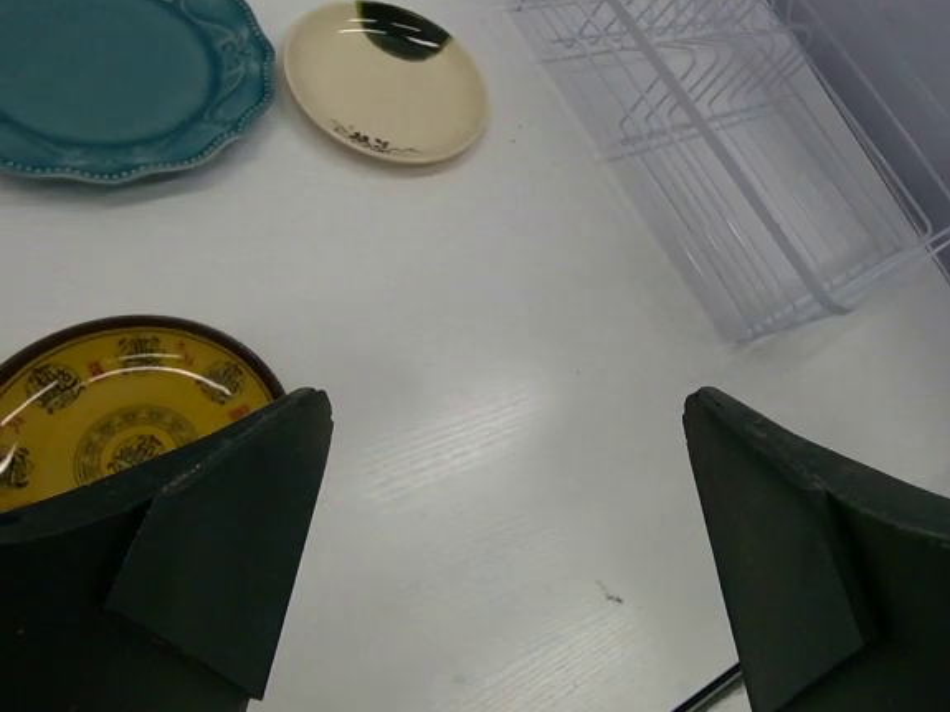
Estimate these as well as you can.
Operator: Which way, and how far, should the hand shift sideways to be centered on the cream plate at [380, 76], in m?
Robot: 0.109 m left or so.
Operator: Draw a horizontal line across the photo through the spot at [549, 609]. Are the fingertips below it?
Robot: No.
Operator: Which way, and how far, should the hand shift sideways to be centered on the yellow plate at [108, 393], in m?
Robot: 0.208 m left or so.
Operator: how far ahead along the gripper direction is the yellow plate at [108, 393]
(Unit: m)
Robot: I'd say 0.095 m.
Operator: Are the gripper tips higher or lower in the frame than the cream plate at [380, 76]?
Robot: The gripper tips are lower in the frame.
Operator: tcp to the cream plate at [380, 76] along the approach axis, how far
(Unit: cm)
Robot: 37.3 cm along the approach axis.
